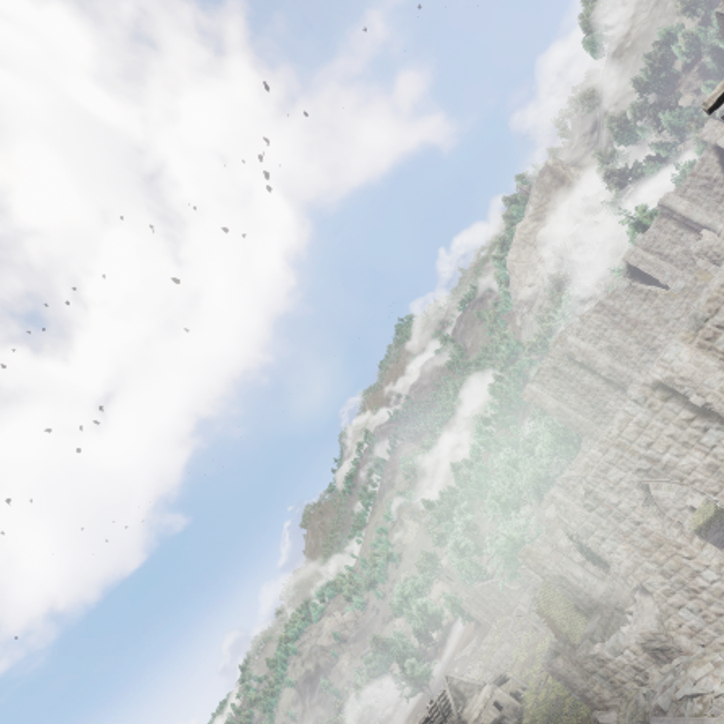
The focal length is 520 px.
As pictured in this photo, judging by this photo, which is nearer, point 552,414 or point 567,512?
point 567,512

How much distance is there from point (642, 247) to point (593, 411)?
14.0 metres

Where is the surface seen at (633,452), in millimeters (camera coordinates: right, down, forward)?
(9388, 3221, 17672)

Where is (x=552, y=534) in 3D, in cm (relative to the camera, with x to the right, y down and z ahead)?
(1097, 1005, 2886)

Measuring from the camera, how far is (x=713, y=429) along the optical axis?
1604 centimetres

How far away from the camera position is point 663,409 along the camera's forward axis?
1676 centimetres

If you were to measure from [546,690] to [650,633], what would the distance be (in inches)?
683

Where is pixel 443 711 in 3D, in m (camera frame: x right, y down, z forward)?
(8.08, 34.06, 47.10)

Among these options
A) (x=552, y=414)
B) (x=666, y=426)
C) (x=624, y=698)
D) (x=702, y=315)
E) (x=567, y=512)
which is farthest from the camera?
(x=552, y=414)

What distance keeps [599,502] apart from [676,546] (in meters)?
2.76

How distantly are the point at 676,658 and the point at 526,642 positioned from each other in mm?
41779

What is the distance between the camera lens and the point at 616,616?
971 inches

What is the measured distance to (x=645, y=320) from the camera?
34.8m

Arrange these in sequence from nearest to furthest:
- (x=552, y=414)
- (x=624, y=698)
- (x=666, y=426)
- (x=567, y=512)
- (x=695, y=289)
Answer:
(x=666, y=426)
(x=624, y=698)
(x=567, y=512)
(x=695, y=289)
(x=552, y=414)

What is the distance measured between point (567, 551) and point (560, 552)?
196 cm

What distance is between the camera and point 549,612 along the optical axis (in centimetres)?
3344

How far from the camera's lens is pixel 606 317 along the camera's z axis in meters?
36.2

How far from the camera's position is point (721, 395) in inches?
605

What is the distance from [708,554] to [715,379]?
21.0 feet

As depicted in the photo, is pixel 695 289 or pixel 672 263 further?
pixel 672 263

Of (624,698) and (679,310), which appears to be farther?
(679,310)

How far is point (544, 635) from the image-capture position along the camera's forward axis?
170 ft

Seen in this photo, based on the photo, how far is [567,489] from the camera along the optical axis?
30.6 metres
